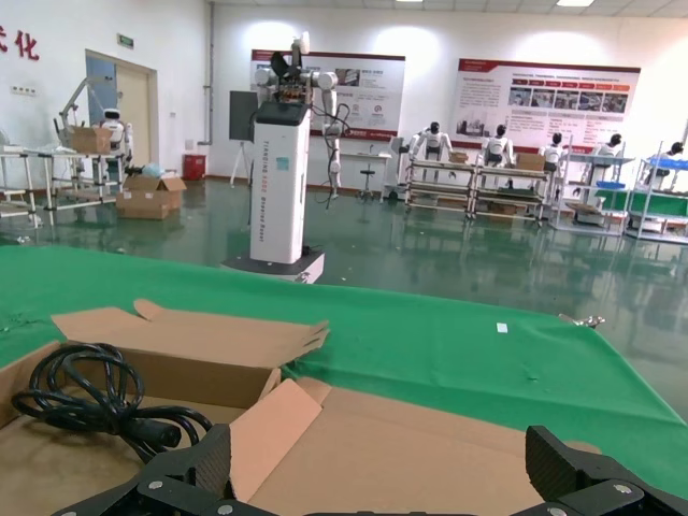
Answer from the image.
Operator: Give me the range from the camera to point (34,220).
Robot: 4.17 m
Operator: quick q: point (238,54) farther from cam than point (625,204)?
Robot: Yes
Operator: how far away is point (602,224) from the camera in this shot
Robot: 5.62 m
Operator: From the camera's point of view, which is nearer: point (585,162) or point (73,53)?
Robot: Point (73,53)
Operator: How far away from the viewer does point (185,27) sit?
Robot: 6.39 m
